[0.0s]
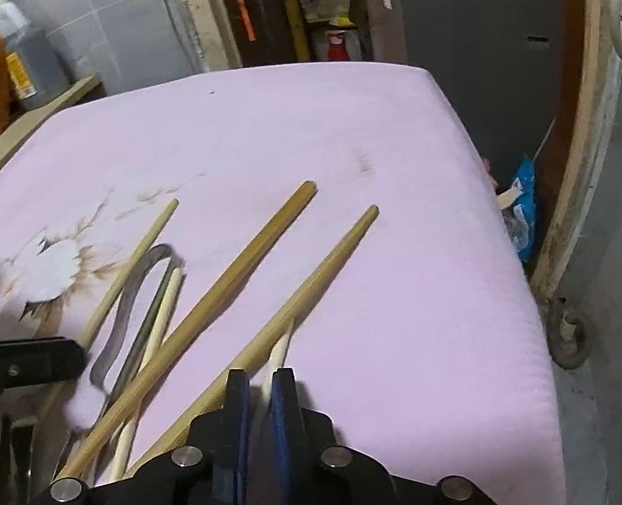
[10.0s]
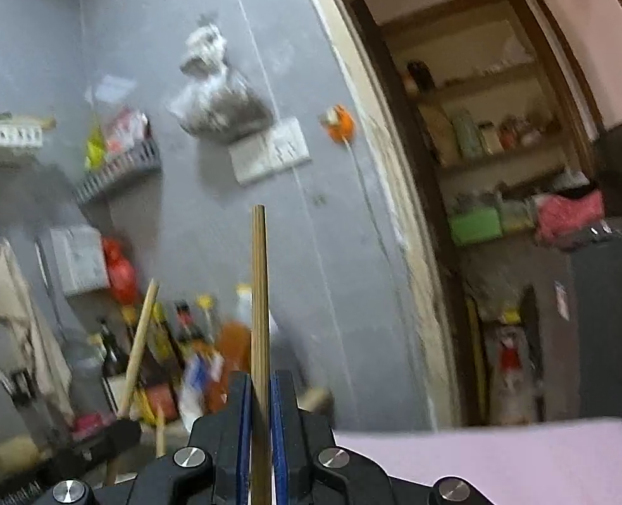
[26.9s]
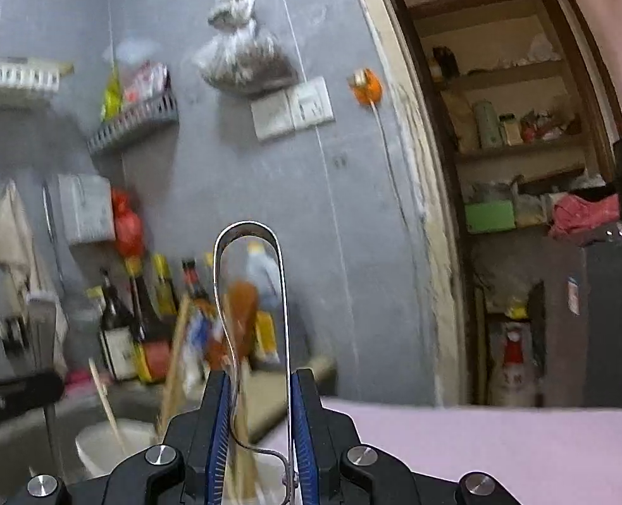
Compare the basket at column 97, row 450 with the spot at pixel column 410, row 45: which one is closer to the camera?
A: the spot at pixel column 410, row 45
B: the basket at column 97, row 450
B
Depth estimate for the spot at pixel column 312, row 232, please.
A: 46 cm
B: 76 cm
B
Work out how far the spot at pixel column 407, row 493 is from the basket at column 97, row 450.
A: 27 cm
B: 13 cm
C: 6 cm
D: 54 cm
A
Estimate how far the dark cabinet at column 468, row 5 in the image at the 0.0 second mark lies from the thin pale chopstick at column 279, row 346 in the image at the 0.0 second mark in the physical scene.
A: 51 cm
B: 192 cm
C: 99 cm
C
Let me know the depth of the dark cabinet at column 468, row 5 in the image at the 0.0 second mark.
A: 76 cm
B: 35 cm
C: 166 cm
A
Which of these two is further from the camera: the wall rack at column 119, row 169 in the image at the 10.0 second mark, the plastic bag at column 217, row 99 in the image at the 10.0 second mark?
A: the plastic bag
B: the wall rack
B
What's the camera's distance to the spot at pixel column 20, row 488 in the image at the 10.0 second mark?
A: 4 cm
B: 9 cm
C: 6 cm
B
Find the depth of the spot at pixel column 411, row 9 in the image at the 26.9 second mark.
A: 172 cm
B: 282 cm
A
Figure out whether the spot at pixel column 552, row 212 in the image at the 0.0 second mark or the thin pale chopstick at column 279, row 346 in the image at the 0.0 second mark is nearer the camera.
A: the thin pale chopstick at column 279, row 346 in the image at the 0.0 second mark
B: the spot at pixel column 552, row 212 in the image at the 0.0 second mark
A
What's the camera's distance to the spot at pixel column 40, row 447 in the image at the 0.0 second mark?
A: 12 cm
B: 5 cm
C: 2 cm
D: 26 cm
A
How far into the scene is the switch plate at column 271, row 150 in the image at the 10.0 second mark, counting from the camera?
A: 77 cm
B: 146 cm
A
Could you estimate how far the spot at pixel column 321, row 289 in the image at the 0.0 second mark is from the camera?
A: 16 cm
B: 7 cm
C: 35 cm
A
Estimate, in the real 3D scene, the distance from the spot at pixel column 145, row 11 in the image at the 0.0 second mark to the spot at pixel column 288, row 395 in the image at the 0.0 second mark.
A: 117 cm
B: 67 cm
B
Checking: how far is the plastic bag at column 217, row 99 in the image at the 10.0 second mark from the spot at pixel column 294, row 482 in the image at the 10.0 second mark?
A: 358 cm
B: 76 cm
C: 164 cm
B
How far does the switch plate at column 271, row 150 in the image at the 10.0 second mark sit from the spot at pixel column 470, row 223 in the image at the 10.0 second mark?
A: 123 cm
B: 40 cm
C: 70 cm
A
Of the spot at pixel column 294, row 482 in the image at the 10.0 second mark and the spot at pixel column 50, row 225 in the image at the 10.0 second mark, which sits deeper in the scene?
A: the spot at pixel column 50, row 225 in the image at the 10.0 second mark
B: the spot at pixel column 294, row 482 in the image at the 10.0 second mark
A
